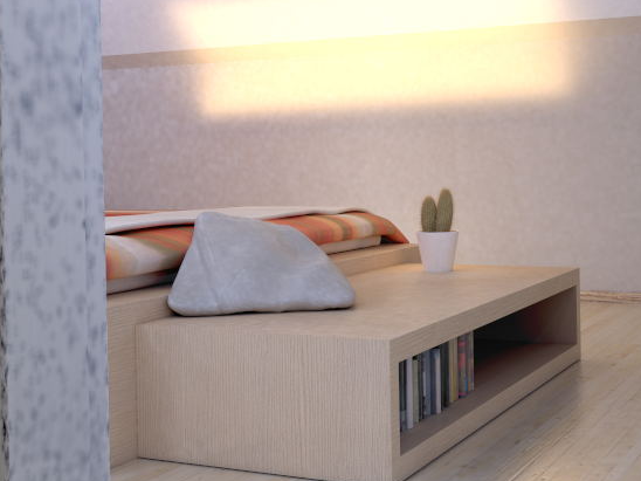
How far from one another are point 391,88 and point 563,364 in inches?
91.8

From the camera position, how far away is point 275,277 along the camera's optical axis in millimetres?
2582

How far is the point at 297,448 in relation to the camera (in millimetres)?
2240

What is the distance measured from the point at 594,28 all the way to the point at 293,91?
1.65m

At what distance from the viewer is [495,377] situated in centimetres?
292

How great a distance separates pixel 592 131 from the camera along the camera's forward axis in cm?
475

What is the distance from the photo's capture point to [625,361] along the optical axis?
338 centimetres

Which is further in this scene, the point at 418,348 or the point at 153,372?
the point at 153,372

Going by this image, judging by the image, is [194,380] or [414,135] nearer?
[194,380]

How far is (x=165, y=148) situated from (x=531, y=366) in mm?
3369

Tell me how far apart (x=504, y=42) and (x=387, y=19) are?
1.95ft

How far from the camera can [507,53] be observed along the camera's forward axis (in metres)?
4.92

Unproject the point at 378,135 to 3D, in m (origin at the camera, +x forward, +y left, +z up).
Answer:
(5.28, -0.30, 0.54)

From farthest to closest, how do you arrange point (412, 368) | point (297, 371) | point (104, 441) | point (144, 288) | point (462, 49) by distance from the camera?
point (462, 49)
point (144, 288)
point (412, 368)
point (297, 371)
point (104, 441)

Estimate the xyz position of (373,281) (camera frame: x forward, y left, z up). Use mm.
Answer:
(3173, -163, -124)

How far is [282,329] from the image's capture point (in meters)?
2.30

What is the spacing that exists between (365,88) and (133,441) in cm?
318

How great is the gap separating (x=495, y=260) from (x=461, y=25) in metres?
1.15

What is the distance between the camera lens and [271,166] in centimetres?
560

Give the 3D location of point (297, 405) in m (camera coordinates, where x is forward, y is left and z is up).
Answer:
(2.23, 0.05, -0.35)

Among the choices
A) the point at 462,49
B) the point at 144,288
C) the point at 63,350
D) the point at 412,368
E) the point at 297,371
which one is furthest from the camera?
the point at 462,49

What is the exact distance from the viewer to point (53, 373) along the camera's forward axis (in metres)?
0.66

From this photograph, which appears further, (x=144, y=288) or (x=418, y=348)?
(x=144, y=288)
